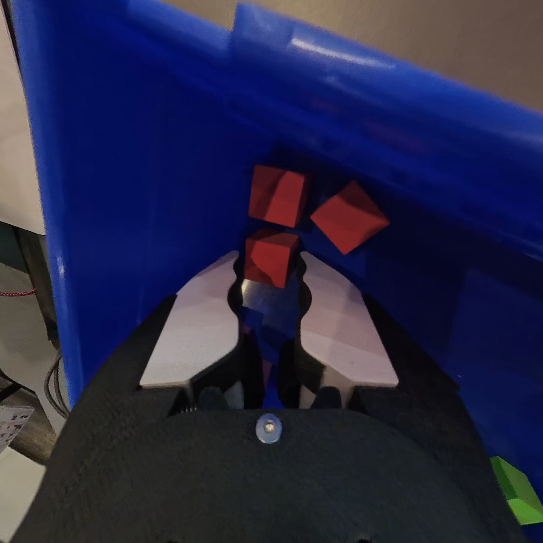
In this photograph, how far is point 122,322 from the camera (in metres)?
0.090

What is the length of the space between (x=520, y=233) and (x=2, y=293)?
0.427 metres

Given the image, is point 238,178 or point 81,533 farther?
point 238,178

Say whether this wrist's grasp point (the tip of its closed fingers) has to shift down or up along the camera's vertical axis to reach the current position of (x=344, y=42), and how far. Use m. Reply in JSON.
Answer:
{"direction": "up", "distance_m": 0.022}

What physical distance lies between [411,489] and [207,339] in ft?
0.195

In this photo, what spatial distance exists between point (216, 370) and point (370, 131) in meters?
0.069

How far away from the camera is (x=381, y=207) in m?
0.120

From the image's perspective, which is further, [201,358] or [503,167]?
[201,358]

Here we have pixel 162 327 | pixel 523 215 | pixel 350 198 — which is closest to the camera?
pixel 523 215

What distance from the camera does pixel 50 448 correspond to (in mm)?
3270

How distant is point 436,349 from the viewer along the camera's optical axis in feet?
0.473

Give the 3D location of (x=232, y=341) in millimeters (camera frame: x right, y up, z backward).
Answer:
(-12, -23, -73)

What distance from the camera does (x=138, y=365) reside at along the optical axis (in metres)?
0.066

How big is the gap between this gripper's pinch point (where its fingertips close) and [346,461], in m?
0.111

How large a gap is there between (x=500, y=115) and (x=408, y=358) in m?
0.061

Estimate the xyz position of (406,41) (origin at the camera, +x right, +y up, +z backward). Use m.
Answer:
(0.056, 0.095, -0.094)

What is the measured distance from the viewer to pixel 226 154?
0.091 m

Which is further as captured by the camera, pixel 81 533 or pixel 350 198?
pixel 350 198

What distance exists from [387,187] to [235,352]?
0.101m

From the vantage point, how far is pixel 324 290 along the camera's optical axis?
0.314ft

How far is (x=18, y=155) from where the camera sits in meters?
0.178

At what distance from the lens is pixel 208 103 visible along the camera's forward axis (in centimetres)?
7.1

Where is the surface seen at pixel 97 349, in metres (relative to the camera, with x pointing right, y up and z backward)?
(-0.066, -0.029, -0.086)

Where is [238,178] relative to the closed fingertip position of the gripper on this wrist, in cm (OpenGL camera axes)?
(-1.5, 3.4, 3.6)

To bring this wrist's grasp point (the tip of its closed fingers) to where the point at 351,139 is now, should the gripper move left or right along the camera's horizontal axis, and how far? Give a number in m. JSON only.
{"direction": "right", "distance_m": 0.020}

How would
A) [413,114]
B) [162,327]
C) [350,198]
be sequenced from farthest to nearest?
[350,198] → [162,327] → [413,114]

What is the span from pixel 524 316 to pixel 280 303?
13.6 cm
